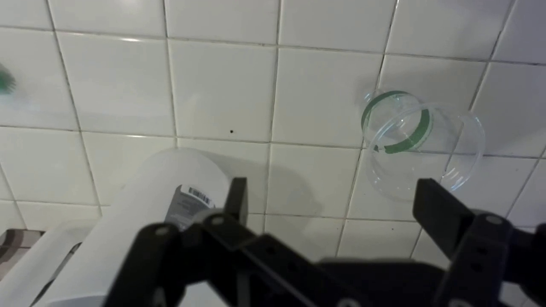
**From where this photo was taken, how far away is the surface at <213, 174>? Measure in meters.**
Somewhere near 0.366 meters.

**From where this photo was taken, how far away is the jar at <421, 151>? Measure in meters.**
Somewhere near 0.380 meters.

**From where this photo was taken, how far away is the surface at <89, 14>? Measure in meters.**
Somewhere near 0.306 meters.

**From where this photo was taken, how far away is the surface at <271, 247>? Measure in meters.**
Somewhere near 0.093 meters.

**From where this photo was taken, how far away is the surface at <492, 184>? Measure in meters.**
Somewhere near 0.404 meters.

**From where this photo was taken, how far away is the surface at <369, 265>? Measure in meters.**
Somewhere near 0.095 meters.

